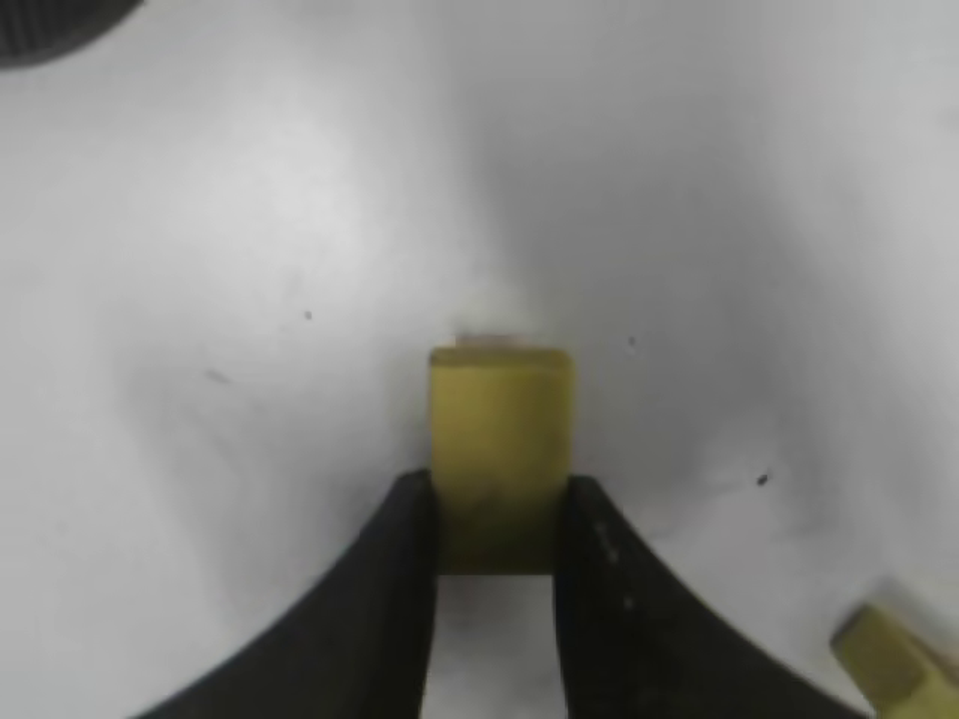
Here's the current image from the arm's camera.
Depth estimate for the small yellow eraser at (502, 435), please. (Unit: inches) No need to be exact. About 5 inches.
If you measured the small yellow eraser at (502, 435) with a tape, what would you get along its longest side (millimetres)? About 38 millimetres.
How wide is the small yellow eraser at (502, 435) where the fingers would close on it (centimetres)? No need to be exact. About 2 centimetres.
